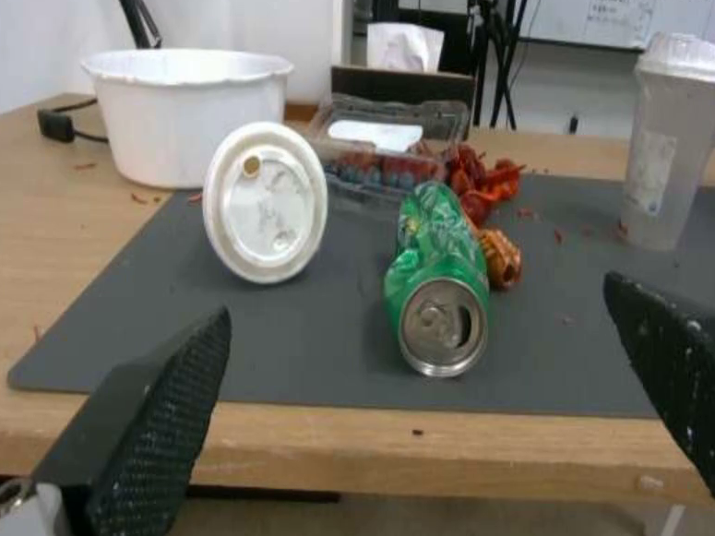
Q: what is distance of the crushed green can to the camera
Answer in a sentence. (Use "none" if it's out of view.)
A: The crushed green can sits about 0.262 m away.
